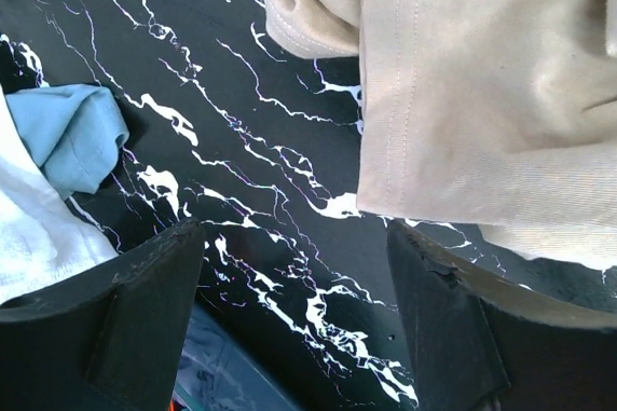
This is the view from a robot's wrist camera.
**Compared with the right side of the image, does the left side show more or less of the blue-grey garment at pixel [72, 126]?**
more

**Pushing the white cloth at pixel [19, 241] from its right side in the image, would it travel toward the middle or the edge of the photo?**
the edge

